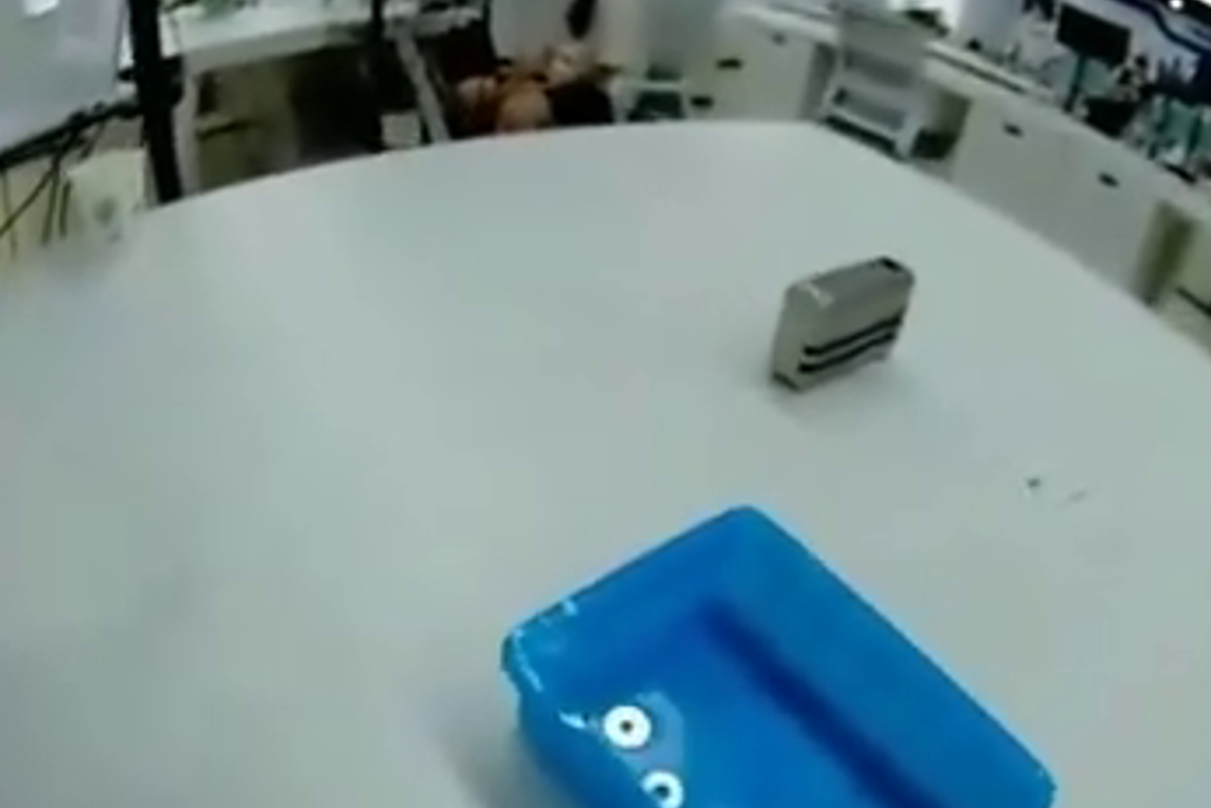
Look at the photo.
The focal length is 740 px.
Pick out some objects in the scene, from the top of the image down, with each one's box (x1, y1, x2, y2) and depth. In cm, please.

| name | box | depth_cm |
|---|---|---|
| black monitor | [1057, 7, 1130, 66] | 329.0 |
| gray mesh chair | [819, 10, 934, 157] | 233.3 |
| white cabinet | [710, 14, 826, 119] | 272.2 |
| white cabinet | [945, 105, 1158, 290] | 185.2 |
| gray box | [770, 259, 914, 392] | 41.8 |

